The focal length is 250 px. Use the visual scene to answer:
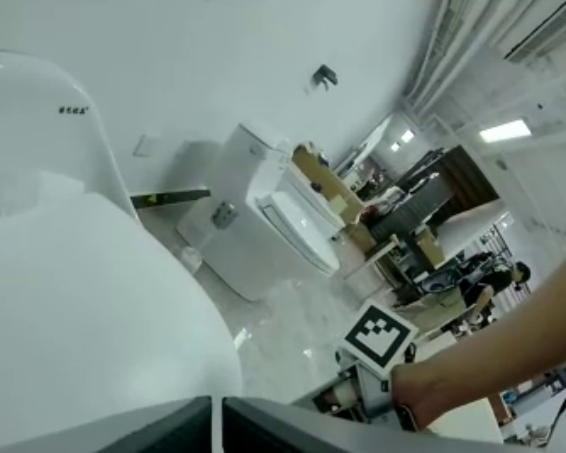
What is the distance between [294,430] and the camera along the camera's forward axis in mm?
68

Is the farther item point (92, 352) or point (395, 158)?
point (395, 158)

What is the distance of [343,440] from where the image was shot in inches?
2.47

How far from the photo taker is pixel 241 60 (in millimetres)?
946

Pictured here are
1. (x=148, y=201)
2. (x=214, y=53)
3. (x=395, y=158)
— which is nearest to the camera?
(x=214, y=53)

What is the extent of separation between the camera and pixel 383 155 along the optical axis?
5.788 meters

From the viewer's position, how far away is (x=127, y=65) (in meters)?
0.571

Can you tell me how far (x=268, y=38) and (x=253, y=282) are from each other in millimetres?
1056

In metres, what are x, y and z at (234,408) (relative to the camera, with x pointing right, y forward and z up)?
(-0.016, 0.082, -0.070)

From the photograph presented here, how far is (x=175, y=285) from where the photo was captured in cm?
38.8

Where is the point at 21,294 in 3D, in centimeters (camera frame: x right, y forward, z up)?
(-27.9, 17.8, -6.3)

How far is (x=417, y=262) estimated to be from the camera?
4.723m

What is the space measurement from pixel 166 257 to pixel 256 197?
734mm

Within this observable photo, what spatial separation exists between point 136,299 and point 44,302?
128 millimetres

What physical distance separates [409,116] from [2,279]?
6205mm

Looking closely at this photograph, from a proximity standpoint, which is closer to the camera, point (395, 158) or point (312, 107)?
point (312, 107)

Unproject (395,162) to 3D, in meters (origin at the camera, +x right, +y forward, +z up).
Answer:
(2.497, 5.758, 1.442)

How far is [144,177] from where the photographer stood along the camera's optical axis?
997mm

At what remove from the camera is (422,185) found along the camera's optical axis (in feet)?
16.122

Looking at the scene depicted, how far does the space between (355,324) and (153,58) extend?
32.04 inches

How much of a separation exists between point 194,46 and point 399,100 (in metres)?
5.046

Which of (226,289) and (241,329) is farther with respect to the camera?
(226,289)

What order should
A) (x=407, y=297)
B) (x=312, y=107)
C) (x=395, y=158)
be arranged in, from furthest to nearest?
1. (x=395, y=158)
2. (x=407, y=297)
3. (x=312, y=107)
